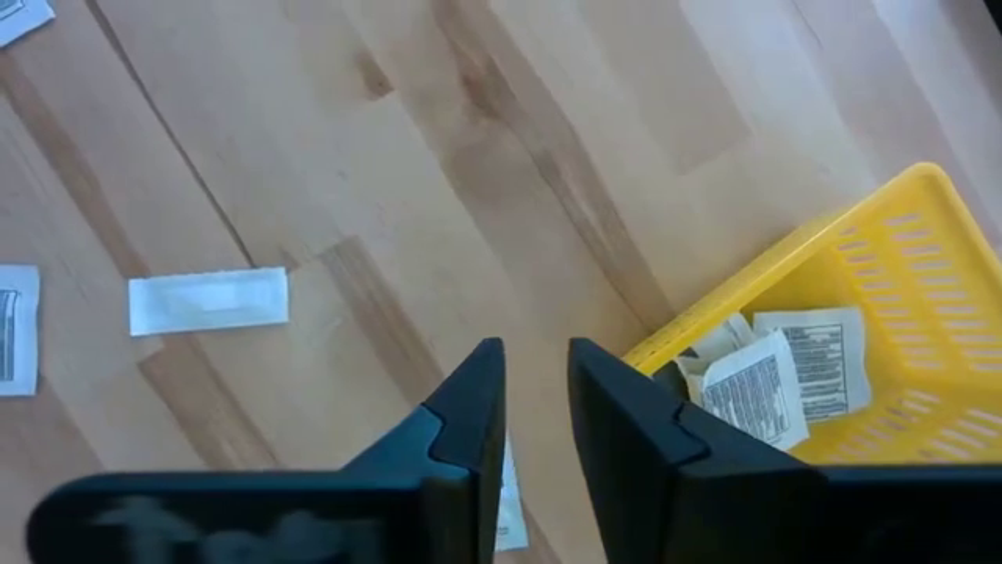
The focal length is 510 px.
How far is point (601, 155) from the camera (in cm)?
22.4
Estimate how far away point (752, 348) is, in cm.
20.2
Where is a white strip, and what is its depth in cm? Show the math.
Pixel: (238, 298)
Endpoints: (129, 308), (287, 294)
Span in pixels = sqrt((287 - 129)^2 + (308 - 294)^2) = 159 px
Real span: about 6.1 cm
Distance = focal length * real span / span in pixels = 510 * 6.1 / 159 = 19.6 cm
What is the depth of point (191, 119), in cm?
20.3
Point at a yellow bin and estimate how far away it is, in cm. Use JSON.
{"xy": [893, 257], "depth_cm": 20.8}
